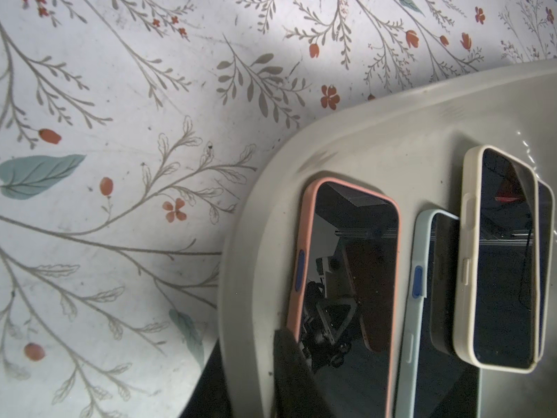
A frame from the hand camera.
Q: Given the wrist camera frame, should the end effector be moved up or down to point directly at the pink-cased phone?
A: Up
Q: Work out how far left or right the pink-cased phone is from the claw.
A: Right: 0.030m
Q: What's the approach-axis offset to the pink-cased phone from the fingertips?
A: About 0.050m
